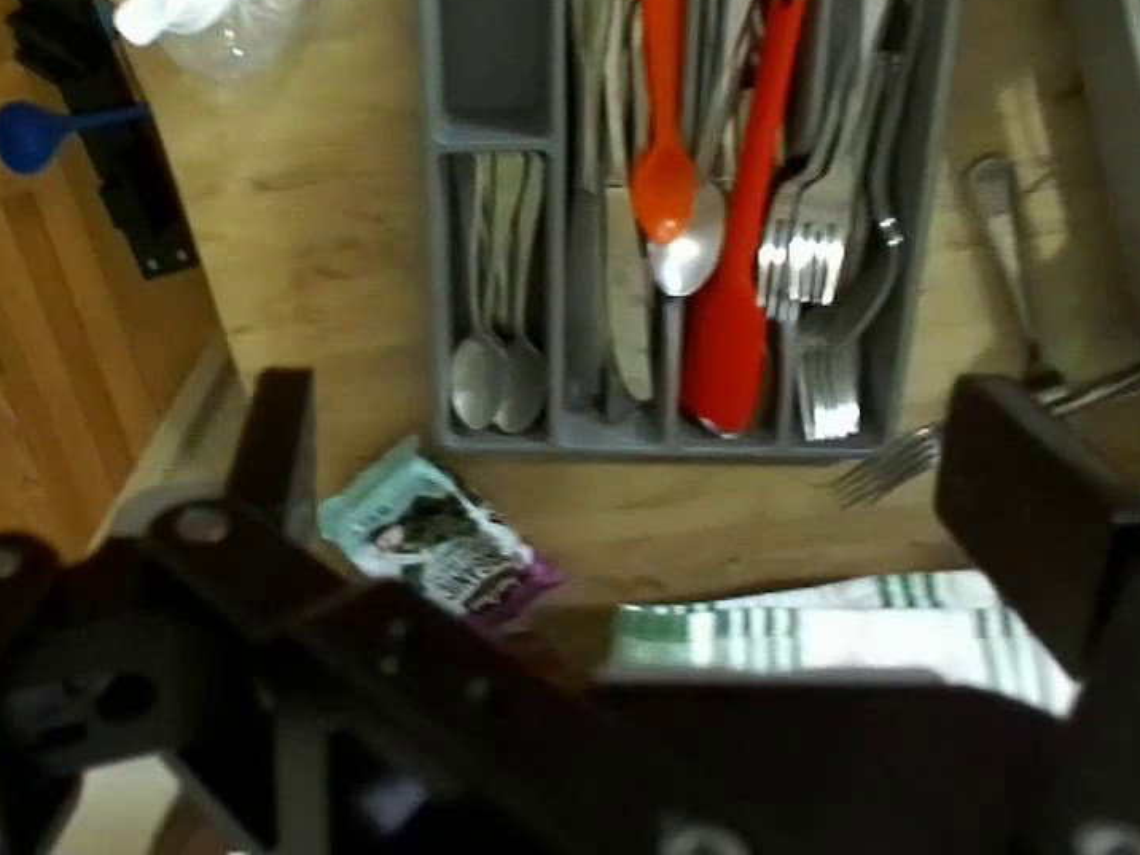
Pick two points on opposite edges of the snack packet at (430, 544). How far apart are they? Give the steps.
Real size: about 13.7 cm
Opposite edges: (355, 481), (516, 616)
Size in the image = sqrt((516 - 355)^2 + (616 - 481)^2) = 210 px
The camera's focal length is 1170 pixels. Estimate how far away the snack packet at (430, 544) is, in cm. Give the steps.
Depth = focal length * real size / size in the image = 1170 * 13.7 / 210 = 76.3 cm
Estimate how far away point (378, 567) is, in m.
0.719
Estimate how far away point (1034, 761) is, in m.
0.083
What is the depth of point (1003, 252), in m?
0.635
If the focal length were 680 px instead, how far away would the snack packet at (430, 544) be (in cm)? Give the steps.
Depth = focal length * real size / size in the image = 680 * 13.7 / 210 = 44.4 cm
